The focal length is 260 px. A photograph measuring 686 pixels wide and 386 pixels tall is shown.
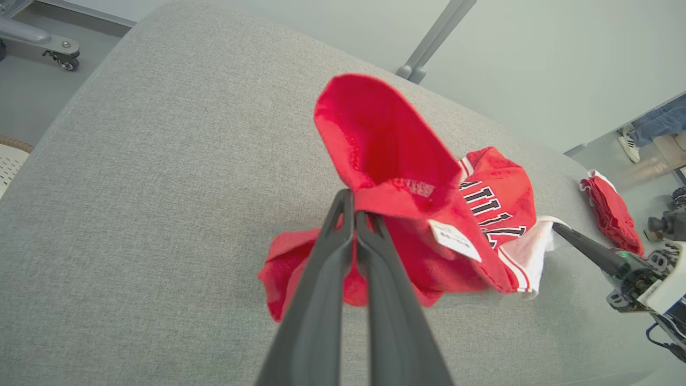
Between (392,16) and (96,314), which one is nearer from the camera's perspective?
(96,314)

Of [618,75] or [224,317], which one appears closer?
[224,317]

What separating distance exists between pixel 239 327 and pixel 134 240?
0.110m

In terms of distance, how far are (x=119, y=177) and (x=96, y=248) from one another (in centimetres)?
6.2

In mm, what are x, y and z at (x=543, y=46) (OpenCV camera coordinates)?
(558, -386, 698)

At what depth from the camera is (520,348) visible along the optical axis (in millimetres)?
319

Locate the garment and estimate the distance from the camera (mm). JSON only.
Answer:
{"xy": [386, 160], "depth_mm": 118}

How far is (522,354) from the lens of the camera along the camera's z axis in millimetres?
318

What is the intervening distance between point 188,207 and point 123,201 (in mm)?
51

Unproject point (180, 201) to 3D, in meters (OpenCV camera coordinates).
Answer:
(-0.143, 0.014, 0.229)

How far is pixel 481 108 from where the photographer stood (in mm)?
906

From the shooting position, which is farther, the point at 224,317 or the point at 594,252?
the point at 594,252

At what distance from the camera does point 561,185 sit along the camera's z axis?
537mm

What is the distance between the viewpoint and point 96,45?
2.043 feet

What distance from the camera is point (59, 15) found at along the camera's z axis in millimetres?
602

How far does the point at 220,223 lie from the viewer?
0.233 meters

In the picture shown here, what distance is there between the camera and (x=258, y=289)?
226 millimetres

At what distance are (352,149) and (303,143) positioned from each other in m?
0.192
